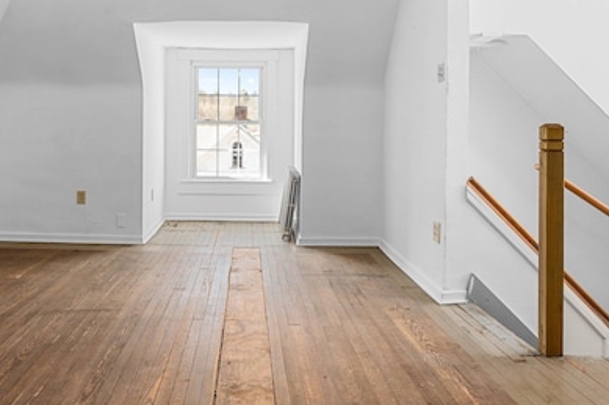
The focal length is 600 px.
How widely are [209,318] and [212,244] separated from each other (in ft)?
7.38

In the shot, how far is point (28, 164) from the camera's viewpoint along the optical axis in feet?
17.7

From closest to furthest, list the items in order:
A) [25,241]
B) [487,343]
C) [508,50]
[487,343] → [508,50] → [25,241]

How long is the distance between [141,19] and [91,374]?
3359 mm

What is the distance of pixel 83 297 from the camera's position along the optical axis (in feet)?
12.3

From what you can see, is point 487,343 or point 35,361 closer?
point 35,361

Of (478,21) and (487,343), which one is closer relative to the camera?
(487,343)

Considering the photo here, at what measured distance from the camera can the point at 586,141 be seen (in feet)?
16.5

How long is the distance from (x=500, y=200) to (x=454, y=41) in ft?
6.38

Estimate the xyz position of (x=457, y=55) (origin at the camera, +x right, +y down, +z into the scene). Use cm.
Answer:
(95, -92, 377)

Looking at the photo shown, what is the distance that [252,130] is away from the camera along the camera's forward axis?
284 inches

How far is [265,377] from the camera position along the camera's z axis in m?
2.63

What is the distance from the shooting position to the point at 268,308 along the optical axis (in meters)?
3.66

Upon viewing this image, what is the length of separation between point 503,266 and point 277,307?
1666 mm

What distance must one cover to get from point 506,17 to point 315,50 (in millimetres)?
1619

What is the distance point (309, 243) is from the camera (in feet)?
18.7

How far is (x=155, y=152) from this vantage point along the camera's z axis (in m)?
6.31

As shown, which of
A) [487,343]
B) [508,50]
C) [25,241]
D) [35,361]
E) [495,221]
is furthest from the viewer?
[25,241]

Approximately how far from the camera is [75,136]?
5.42 metres

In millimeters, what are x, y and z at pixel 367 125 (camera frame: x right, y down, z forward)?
(580, -726, 5650)

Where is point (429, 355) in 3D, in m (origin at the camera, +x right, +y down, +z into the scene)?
(0.58, 0.72, 2.96)

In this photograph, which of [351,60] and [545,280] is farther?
[351,60]

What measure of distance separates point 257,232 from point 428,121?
2.74m
